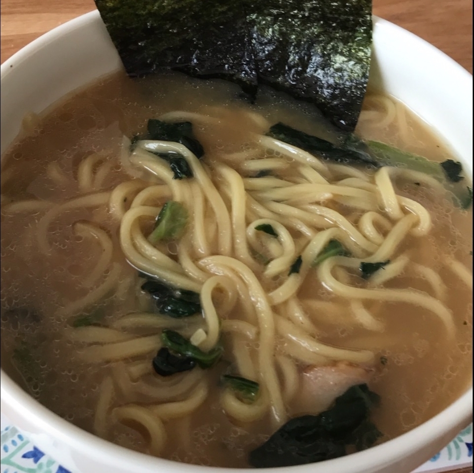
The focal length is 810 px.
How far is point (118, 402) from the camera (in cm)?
29.0
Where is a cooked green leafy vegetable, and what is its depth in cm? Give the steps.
Position in the image: (322, 432)
Edge pixels: (250, 464), (377, 401)
Apparent size = sqrt((377 - 250)**2 + (464 - 401)**2) = 142 px
True size ~ 5.0 cm
Depth = focal length * true size / apparent size = 810 * 5.0 / 142 = 28.5 cm
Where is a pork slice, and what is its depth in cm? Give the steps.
Position in the image: (327, 386)
Edge pixels: (294, 401), (369, 368)
Apparent size = sqrt((369 - 294)**2 + (401 - 368)**2) = 82 px
True size ~ 3.0 cm
Depth = focal length * true size / apparent size = 810 * 3.0 / 82 = 29.6 cm
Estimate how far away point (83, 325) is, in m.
0.30
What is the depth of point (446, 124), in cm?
36.2
